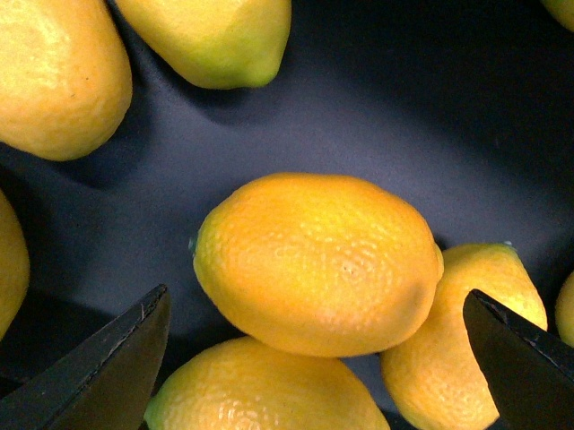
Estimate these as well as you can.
Operator: What distance lies between the lemon at (319, 261) and the tips of the gripper? In m, please. A rough figure will do. Return JSON.
Robot: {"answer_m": 0.01}
